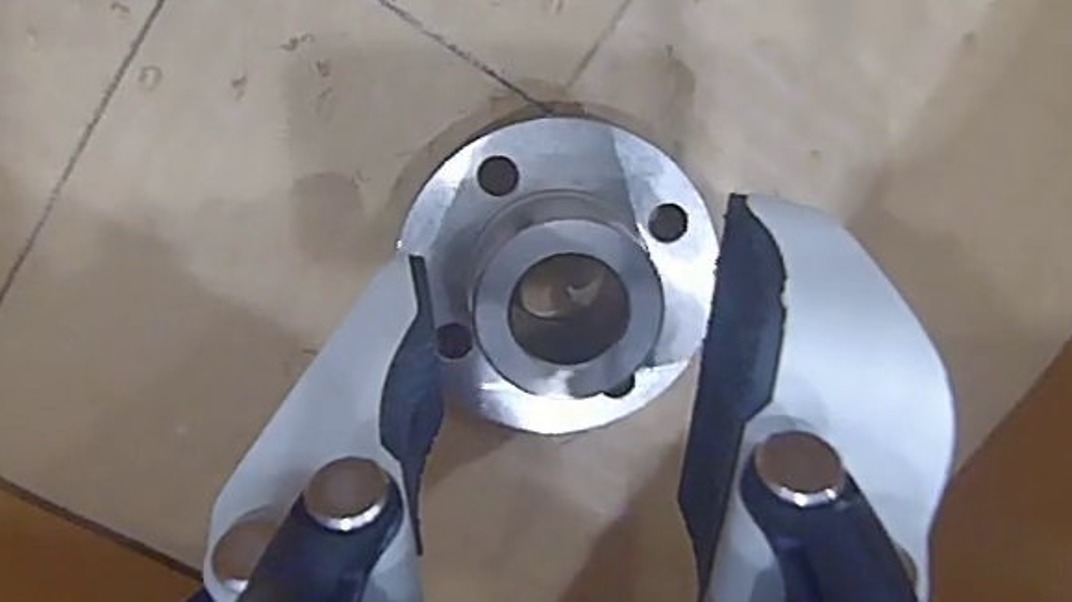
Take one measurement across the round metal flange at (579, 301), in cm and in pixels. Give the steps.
Actual span ≈ 5.4 cm
Opposite edges: (523, 121), (616, 418)
Apparent span = √((616 - 523)² + (418 - 121)²) = 311 px
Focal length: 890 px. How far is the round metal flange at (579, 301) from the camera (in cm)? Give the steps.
Distance from the camera = focal length × actual span / apparent span = 890 × 5.4 / 311 = 15.5 cm
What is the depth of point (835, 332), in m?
0.101
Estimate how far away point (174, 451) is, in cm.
15.5
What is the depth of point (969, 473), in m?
0.172
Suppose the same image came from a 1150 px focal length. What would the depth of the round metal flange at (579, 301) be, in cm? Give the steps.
Distance from the camera = focal length × actual span / apparent span = 1150 × 5.4 / 311 = 20.0 cm
